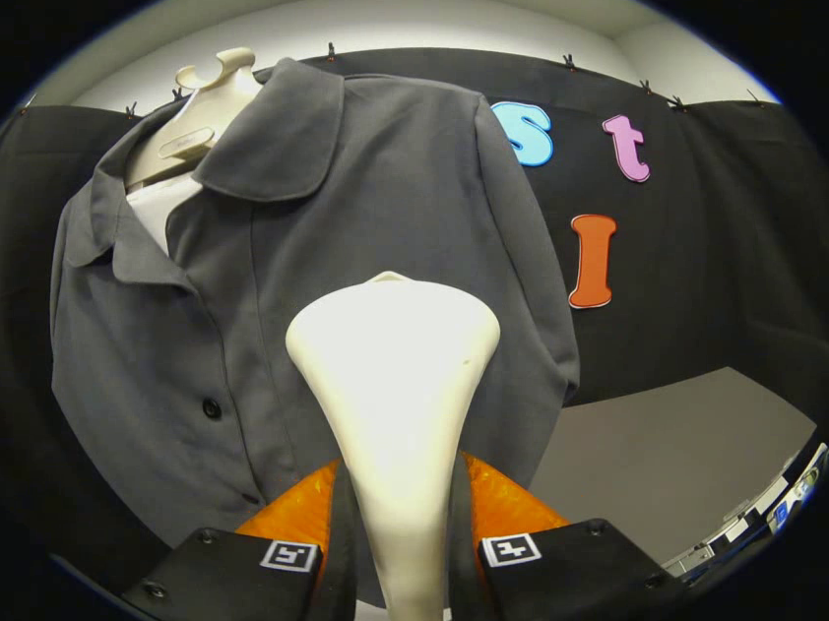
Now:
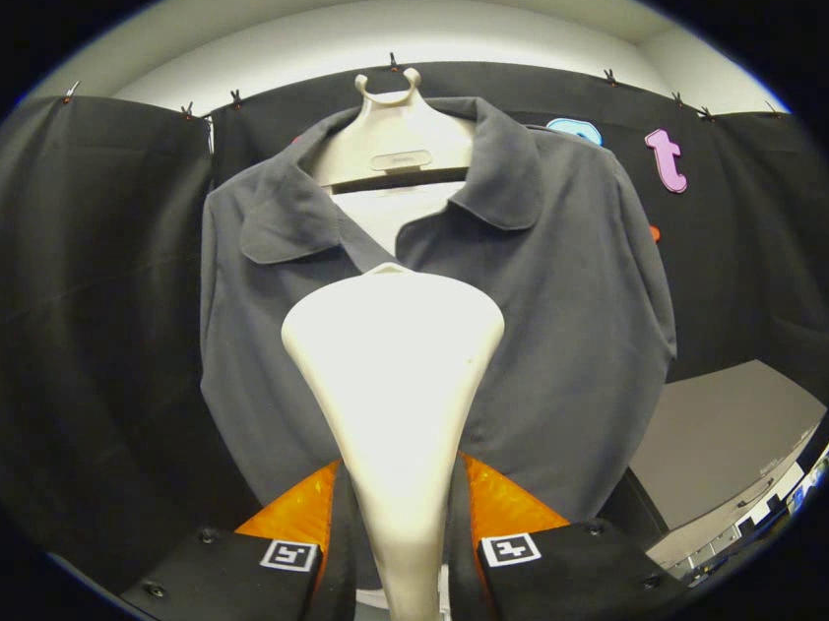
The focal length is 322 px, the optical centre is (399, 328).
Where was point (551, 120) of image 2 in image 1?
[494, 103]
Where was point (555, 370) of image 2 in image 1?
hidden
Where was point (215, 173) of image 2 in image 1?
hidden
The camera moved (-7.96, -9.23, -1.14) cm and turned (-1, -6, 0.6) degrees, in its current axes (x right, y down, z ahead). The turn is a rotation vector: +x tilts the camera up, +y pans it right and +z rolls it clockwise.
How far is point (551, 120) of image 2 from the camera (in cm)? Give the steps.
Same point in image 1: (494, 103)
Lens distortion: too large to triangulate
Depth: about 66.9 cm
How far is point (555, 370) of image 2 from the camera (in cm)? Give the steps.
Same point in image 1: hidden, so can't triangulate
Depth: about 25.1 cm
